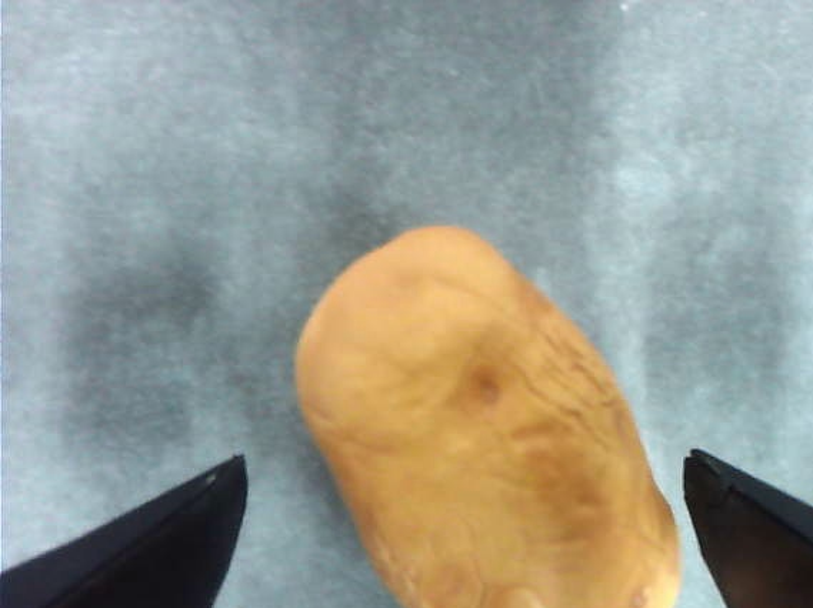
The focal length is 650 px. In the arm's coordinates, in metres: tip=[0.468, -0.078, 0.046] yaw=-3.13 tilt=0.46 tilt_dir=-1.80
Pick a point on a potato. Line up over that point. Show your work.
Potato: at (486, 457)
Where the gripper would land: (467, 474)
Error right in the picture ≈ 0.000 m
Error up in the picture ≈ 0.006 m
Picture right, in the arm's axes = (cos(yaw), sin(yaw)) = (cos(-3.13), sin(-3.13)) = (-1.000, -0.012)
Picture up, in the arm's axes = (-sin(yaw), cos(yaw)) = (0.012, -1.000)
Move = error right × picture right + error up × picture up = 0.000 × (-1.000, -0.012) + 0.006 × (0.012, -1.000) = (0.000, -0.006) m
Goal = tip + move = (0.468, -0.078) + (0.000, -0.006) = (0.468, -0.084) m
Length of the move = √(0.000² + (-0.006)²) = 0.006 m
Lined up already (within 0.02 m)? 0.006 < 0.02, so yes
